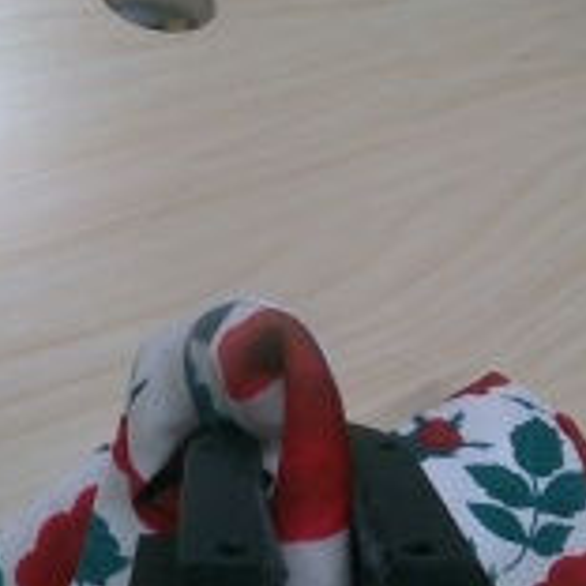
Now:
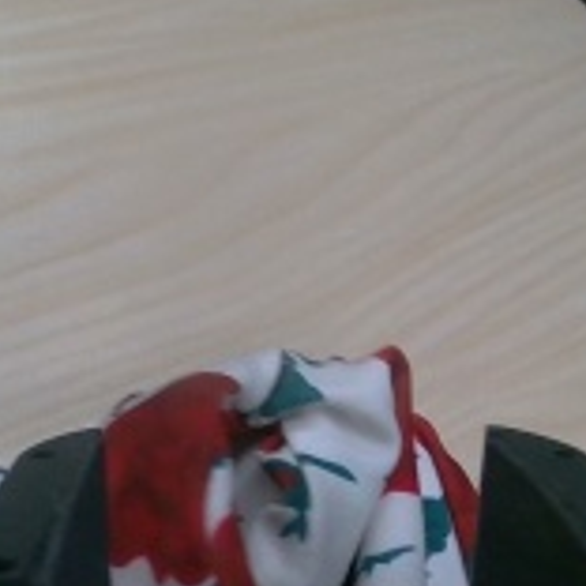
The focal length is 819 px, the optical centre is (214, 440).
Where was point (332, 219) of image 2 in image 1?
[481, 264]
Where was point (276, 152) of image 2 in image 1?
[433, 213]
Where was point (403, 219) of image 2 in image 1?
[540, 261]
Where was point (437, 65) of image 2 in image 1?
[562, 127]
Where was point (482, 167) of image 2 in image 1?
out of view
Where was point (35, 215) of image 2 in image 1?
[260, 276]
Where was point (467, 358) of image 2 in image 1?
out of view
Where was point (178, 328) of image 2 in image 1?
[370, 355]
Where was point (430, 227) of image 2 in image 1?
[562, 265]
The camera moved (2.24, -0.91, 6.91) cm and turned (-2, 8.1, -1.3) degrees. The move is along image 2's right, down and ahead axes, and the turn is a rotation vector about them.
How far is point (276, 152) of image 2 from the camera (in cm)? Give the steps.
Same point in image 1: (433, 213)
Lens distortion: small
With the camera's turn undone = (433, 213) rotated by (2, -8.1, 1.3) degrees = (320, 192)
Shift in x = 320 − 276 = 44 px
Pixels from centre = 320 − 214 = 106 px
Depth = (focal length × move right − pixels from centre × move ahead) ÷ shift = (819 × 2.24 − 106 × 6.91) ÷ 44 = (1834.56 − 732.46) ÷ 44 = 1102.1 ÷ 44 = 25.0 cm
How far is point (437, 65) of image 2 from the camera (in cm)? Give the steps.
Same point in image 1: (562, 127)
Lens distortion: small
With the camera's turn undone = (562, 127) rotated by (2, -8.1, 1.3) degrees = (443, 116)
Shift in y = 116 − 65 = 51 px
Pixels from centre = 116 − 440 = -324 px
Depth = (focal length × move down − pixels from centre × move ahead) ÷ shift = (819 × (-0.91) − (-324) × 6.91) ÷ 51 = (-745.29 − (-2238.84)) ÷ 51 = 1493.55 ÷ 51 = 29.3 cm
